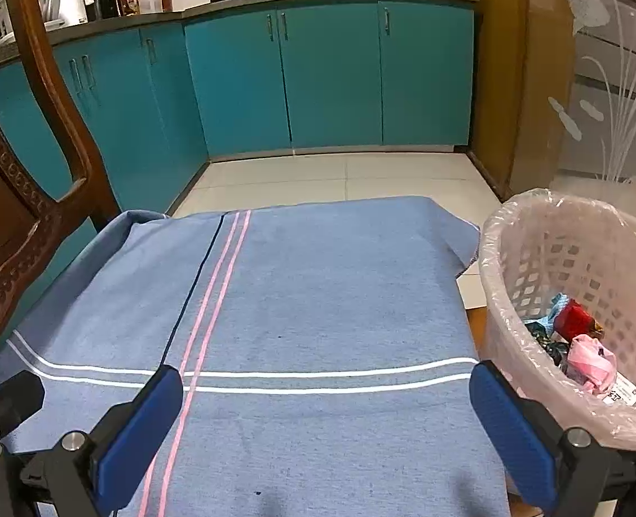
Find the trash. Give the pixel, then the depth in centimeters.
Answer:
(578, 346), 27.0 centimeters

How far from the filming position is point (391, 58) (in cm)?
127.6

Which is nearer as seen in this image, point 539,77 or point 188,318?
point 188,318

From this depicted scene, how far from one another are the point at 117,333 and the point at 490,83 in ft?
4.847

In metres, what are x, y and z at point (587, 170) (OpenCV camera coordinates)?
(0.666, -0.227, 0.653)

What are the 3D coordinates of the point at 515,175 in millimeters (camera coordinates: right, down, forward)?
(701, -303, 1075)

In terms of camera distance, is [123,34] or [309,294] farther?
[123,34]

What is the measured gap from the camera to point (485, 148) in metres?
1.328

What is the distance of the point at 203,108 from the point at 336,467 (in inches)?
63.42

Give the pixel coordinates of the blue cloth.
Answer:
(310, 308)

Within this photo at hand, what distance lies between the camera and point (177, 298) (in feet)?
1.025

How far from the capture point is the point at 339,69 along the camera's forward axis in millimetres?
1326

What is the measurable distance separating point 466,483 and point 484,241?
0.586 ft

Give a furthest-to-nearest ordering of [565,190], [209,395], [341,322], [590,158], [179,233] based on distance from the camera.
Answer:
[565,190], [590,158], [179,233], [341,322], [209,395]

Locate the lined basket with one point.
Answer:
[508, 262]

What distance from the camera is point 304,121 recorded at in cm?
148.4

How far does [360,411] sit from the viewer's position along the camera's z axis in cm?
20.8

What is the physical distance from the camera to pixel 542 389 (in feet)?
0.515

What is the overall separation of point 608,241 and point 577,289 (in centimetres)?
7.4

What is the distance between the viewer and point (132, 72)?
91.6cm
